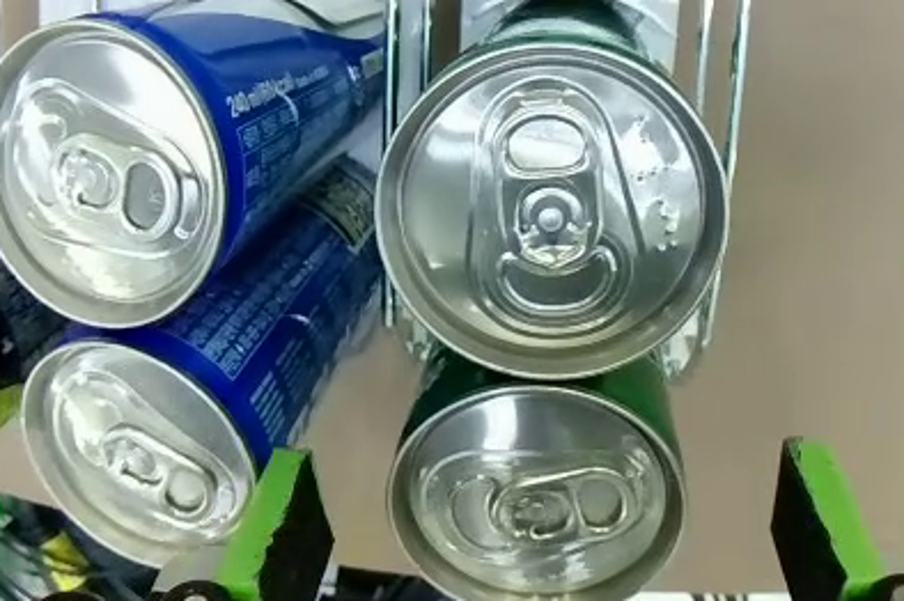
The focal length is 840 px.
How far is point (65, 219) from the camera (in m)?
0.119
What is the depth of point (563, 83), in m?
0.115
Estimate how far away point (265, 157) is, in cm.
13.5
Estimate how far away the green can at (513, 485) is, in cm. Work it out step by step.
Physical size ≈ 5.0 cm
Edge pixels: (388, 480), (684, 493)
Apparent size = √((684 − 388)² + (493 − 480)²) = 296 px
Distance = focal length × physical size / apparent size = 840 × 5.0 / 296 = 14.2 cm
